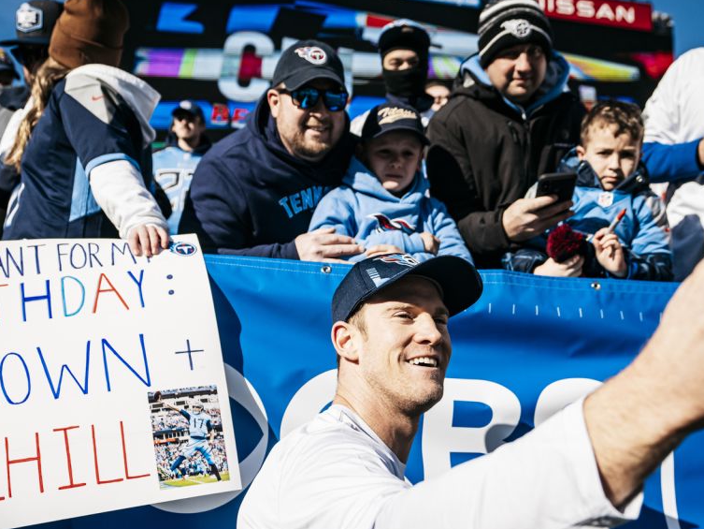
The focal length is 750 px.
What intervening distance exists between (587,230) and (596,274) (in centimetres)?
33

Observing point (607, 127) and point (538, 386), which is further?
point (607, 127)

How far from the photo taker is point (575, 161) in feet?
12.7

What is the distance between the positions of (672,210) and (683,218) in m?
0.10

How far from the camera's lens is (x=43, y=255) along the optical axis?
2743 millimetres

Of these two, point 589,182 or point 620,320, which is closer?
point 620,320

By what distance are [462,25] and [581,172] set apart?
2184 cm

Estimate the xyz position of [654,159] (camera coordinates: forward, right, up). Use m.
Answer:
(3.81, 1.54, 0.53)

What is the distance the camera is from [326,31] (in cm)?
2295

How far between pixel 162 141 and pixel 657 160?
16466 millimetres

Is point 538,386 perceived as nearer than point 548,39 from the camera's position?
Yes

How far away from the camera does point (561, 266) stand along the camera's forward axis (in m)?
3.29

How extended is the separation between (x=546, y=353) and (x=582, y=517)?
2184mm

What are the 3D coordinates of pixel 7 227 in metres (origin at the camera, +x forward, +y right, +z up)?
(3.15, -1.44, 0.16)

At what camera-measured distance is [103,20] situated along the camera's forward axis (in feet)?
11.0

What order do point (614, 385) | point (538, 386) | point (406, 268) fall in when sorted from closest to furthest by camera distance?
point (614, 385)
point (406, 268)
point (538, 386)

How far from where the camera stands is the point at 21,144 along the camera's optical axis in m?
3.38

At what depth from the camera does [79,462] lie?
2.40m

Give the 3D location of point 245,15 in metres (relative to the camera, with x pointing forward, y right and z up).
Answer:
(22.73, -3.24, 7.54)

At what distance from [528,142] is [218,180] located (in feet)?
5.43

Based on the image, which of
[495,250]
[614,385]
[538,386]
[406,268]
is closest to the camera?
[614,385]

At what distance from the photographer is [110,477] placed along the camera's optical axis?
2408 mm

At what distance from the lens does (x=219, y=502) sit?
2.56m
